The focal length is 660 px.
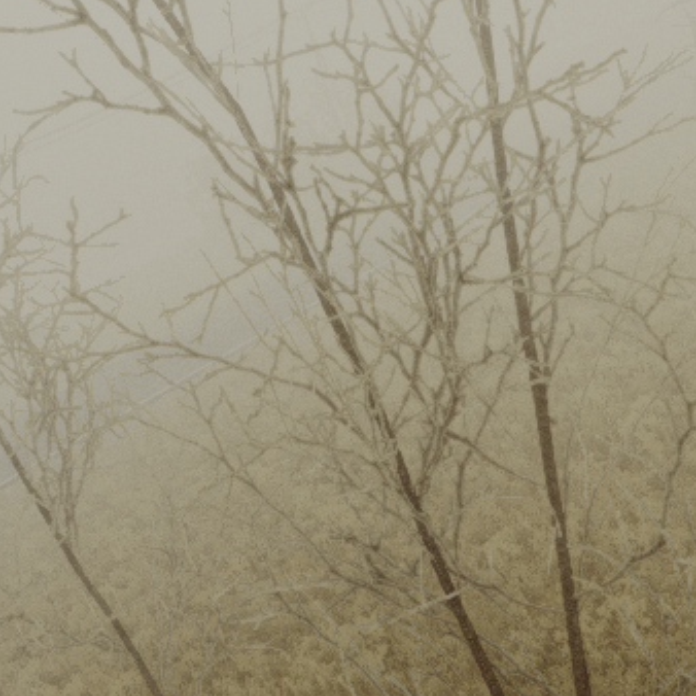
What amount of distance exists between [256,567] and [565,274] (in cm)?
1086

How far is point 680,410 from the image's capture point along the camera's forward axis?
11.6 metres

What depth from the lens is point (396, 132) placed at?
16.2 feet

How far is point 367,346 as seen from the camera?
19480 millimetres

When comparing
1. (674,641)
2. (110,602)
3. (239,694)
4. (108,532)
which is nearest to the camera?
(674,641)

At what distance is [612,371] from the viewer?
43.7 ft

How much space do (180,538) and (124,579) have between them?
1.29 meters

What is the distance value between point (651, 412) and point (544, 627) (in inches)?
172

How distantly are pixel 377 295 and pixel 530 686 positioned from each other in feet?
48.8

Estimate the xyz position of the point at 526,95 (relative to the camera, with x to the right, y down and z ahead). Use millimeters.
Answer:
(940, -1356, 3441)

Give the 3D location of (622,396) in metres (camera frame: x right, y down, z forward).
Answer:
(4.91, 0.74, 12.80)

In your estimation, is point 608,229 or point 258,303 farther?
point 258,303

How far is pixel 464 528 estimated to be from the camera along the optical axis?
1082cm

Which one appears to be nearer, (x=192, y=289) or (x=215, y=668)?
(x=215, y=668)

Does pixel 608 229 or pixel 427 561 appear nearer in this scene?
pixel 427 561

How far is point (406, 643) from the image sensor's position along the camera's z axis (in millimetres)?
8943

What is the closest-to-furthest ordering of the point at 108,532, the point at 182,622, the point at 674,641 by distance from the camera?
1. the point at 674,641
2. the point at 182,622
3. the point at 108,532

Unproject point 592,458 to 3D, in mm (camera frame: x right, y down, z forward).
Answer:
(3808, 1625, 11326)

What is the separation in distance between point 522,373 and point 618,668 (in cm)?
712

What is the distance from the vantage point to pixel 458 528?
6.37m

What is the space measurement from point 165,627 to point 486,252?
14771 mm
